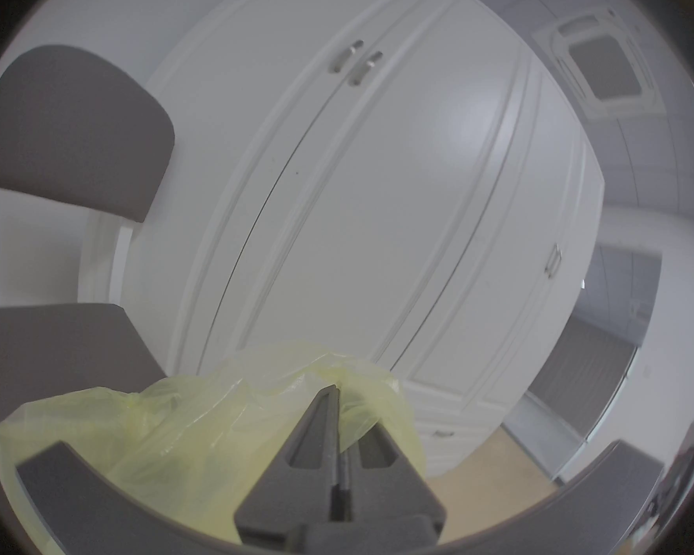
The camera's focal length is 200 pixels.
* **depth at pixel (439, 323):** 449 mm
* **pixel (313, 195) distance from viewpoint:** 334 mm
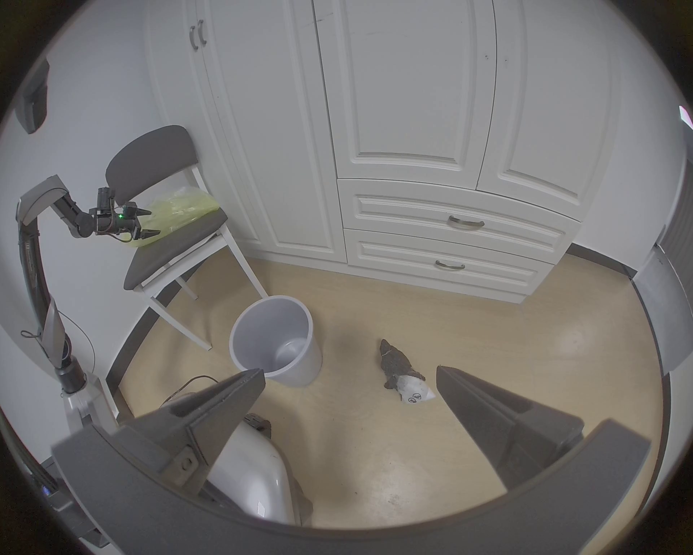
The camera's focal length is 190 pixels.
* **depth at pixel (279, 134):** 453 mm
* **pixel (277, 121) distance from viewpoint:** 423 mm
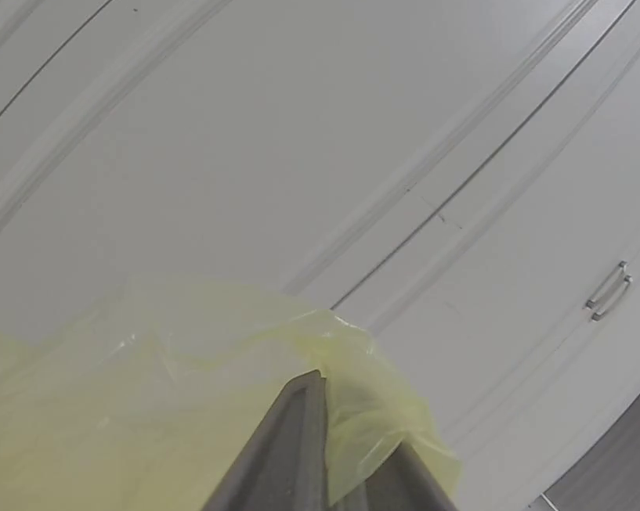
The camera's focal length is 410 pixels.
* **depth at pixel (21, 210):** 355 mm
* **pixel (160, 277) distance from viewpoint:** 420 mm
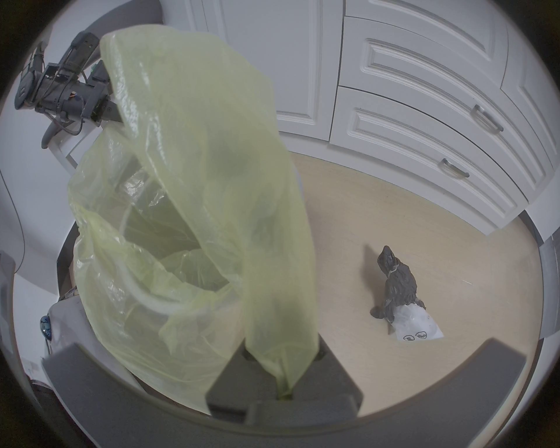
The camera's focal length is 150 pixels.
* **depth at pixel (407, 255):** 326 mm
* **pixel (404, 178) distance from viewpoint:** 403 mm
